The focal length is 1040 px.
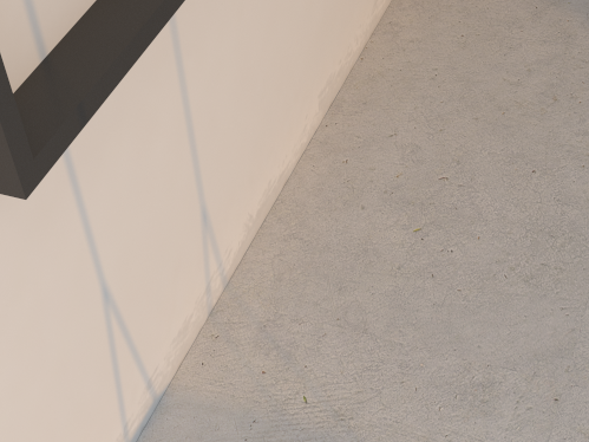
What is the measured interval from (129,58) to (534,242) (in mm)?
1092

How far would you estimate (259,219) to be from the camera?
7.18 ft

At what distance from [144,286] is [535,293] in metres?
0.77

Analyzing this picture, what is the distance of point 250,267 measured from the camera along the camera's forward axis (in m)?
2.12

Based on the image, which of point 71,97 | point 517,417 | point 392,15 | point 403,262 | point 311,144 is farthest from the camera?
point 392,15

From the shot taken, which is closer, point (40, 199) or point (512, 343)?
point (40, 199)

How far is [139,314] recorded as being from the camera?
1730 mm

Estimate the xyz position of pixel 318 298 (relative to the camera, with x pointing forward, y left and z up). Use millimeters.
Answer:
(2045, -46, -152)

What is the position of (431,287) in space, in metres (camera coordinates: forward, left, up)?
(2.05, -0.27, -0.13)

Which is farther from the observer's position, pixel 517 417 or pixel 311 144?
pixel 311 144

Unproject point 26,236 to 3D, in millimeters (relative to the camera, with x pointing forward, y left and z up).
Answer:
(1357, 350, -21)

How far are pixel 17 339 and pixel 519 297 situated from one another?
1027 millimetres

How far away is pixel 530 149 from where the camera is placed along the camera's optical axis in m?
2.34

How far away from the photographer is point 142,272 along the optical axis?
1707mm

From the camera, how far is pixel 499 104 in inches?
96.9

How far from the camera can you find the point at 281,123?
2202mm

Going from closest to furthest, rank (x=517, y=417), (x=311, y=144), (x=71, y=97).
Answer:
(x=71, y=97) < (x=517, y=417) < (x=311, y=144)

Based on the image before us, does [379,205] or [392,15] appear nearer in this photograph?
[379,205]

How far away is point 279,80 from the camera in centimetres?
214

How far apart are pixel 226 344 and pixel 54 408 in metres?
0.51

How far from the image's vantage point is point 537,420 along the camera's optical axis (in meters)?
1.80

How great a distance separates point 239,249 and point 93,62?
0.88 meters

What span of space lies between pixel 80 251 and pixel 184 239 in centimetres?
36
